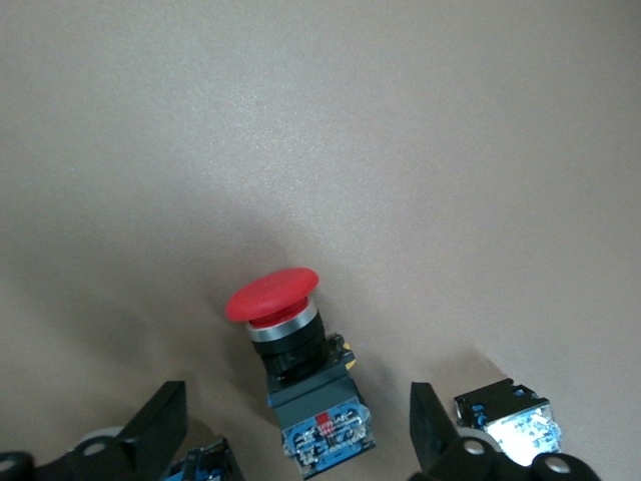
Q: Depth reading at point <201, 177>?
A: About 0.166 m from the camera.
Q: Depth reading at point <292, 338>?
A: About 0.146 m from the camera.
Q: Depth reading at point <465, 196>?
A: About 0.186 m from the camera.
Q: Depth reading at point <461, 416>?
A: About 0.190 m from the camera.
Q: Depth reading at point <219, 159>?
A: About 0.167 m from the camera.
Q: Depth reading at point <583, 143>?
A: About 0.195 m from the camera.
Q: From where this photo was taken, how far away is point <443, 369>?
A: Around 0.191 m.
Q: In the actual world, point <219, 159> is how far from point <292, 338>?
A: That's roughly 0.082 m.
